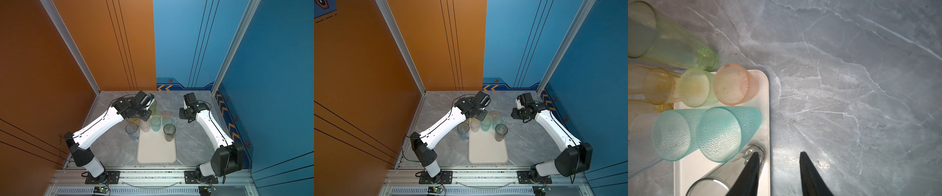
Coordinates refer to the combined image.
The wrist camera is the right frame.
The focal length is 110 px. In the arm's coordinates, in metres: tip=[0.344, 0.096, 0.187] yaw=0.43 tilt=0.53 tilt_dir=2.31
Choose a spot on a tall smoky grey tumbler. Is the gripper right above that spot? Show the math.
Tall smoky grey tumbler: at (722, 169)
Spot straight below the gripper: (792, 119)
Error right in the image ~ -0.094 m
Error up in the image ~ -0.049 m
Image right, in the arm's axes = (cos(yaw), sin(yaw)) = (cos(0.43), sin(0.43)) = (0.909, 0.417)
Image up, in the arm's axes = (-sin(yaw), cos(yaw)) = (-0.417, 0.909)
Move = error right * image right + error up * image up = -0.094 * (0.909, 0.417) + (-0.049) * (-0.417, 0.909) = (-0.065, -0.084) m
New position = tip + move = (0.344, 0.096) + (-0.065, -0.084) = (0.279, 0.012) m
Distance to move = sqrt((-0.065)**2 + (-0.084)**2) = 0.106 m
Lined up (within 0.02 m)? 0.106 >= 0.02, so no
